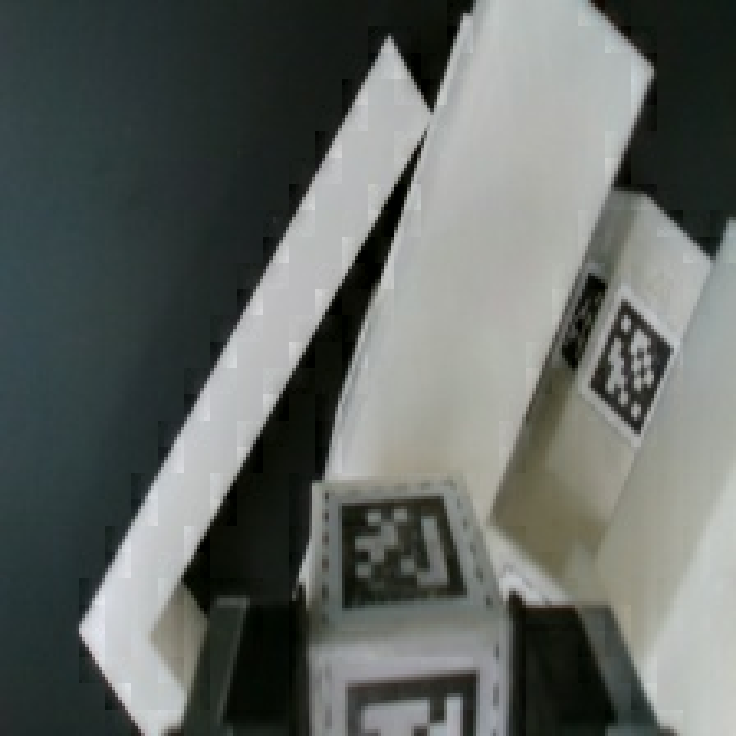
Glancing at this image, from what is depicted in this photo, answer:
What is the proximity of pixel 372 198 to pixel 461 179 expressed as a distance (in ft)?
0.238

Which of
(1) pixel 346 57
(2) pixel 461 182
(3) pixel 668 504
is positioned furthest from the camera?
(1) pixel 346 57

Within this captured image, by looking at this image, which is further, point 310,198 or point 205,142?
point 205,142

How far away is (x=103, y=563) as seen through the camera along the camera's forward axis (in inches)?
8.71

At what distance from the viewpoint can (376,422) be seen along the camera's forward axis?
10.8 cm

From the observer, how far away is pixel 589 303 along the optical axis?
185mm

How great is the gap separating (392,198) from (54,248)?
133 mm

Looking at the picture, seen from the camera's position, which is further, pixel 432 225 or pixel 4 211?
pixel 4 211

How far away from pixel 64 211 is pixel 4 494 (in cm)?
7.4

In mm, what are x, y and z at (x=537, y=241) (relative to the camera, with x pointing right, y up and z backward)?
(32, 13, -101)

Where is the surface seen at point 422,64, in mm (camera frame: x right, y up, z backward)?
(18, 62, -193)

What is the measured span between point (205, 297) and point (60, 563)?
0.093 m

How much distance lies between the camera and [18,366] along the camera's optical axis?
21.1 cm

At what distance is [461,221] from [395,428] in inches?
1.07

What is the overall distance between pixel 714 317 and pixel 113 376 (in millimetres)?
206

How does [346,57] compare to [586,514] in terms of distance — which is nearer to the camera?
[586,514]

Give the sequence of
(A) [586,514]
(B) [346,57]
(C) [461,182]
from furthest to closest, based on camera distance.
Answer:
(B) [346,57] > (A) [586,514] > (C) [461,182]

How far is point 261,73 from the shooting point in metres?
0.195

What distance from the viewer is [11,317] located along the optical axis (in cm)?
20.8

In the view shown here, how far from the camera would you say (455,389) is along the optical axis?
0.106 meters

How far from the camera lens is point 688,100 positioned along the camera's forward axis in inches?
7.56

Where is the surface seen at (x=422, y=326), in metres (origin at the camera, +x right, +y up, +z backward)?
(0.010, 0.004, -0.104)

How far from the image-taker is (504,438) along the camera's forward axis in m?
0.107
